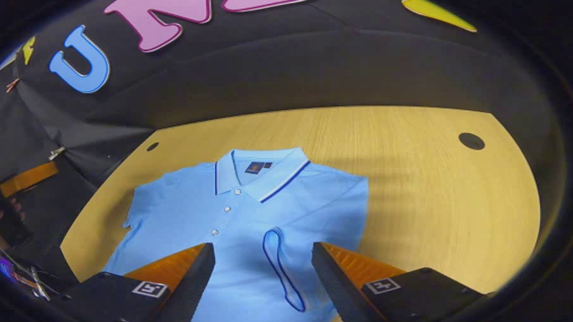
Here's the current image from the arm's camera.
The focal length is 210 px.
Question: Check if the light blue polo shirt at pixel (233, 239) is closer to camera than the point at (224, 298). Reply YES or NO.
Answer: NO

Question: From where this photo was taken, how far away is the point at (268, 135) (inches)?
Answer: Maybe 17.5 inches.

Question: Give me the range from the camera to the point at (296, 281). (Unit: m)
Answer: Estimated at 0.191 metres.

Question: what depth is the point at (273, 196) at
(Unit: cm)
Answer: 29.8 centimetres, roughly.

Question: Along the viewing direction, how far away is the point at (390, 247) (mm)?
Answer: The camera is 198 millimetres from the point at (390, 247).

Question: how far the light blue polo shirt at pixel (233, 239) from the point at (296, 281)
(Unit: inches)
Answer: The distance is about 4.4 inches.

